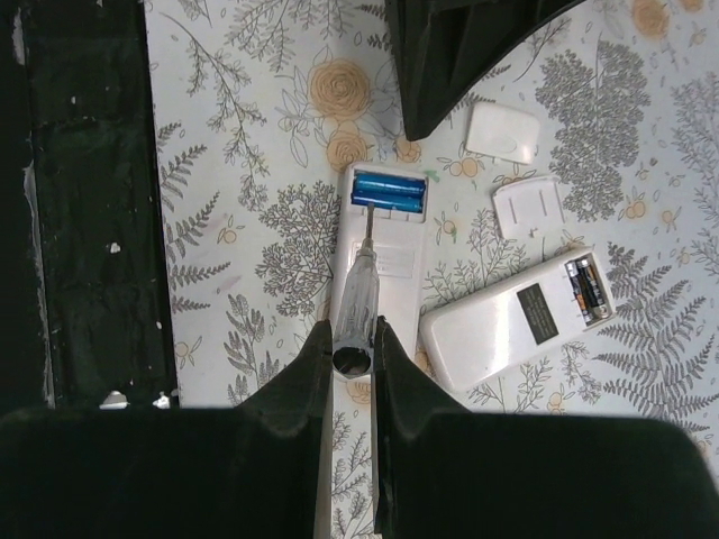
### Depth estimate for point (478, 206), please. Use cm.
Roughly 29cm.

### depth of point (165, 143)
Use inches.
Roughly 10in.

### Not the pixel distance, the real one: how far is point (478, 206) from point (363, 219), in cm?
I get 8cm.

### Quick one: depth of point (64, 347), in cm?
Roughly 25cm from the viewpoint.

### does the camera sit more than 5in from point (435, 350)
yes

